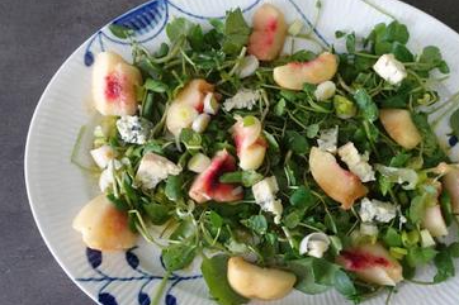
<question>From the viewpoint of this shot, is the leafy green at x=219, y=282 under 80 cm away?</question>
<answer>yes</answer>
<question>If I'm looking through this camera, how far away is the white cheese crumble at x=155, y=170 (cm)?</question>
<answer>55.4 cm</answer>
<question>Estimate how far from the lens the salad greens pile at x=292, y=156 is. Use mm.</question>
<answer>574 mm</answer>
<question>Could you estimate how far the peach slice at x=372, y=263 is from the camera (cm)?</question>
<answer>56.3 cm</answer>
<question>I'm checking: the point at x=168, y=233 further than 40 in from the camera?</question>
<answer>no</answer>
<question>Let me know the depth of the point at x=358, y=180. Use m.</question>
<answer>0.561 m</answer>
